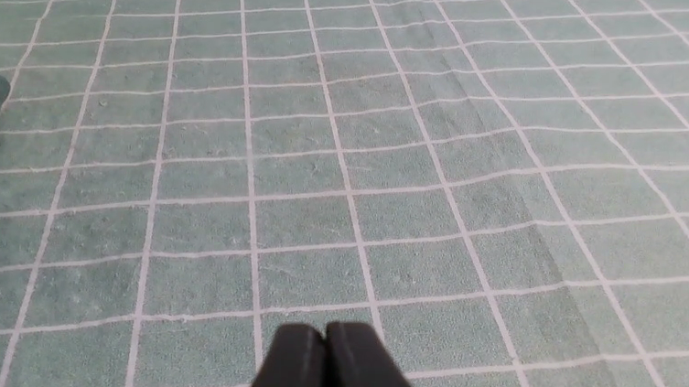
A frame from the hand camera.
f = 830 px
The image puts the point at (598, 128) at a depth of 48 centimeters.
The depth of the point at (647, 91) is 51 centimeters.
The range from the camera to the point at (268, 327) is 34 centimeters.
In the real scene, the point at (598, 128) and the point at (268, 327) are separated by 24 centimeters, point to point.
